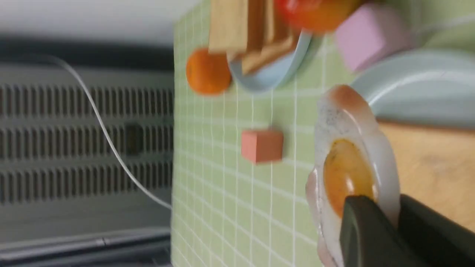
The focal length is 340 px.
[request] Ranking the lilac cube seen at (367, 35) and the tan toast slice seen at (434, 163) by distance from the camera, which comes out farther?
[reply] lilac cube
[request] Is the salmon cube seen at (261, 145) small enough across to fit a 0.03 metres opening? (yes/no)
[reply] No
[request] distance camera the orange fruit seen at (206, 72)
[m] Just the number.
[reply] 0.474
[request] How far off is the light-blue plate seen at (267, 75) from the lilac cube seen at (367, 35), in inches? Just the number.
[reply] 7.2
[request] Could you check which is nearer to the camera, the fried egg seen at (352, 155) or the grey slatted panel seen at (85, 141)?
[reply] fried egg
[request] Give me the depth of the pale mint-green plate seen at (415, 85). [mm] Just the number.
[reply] 231
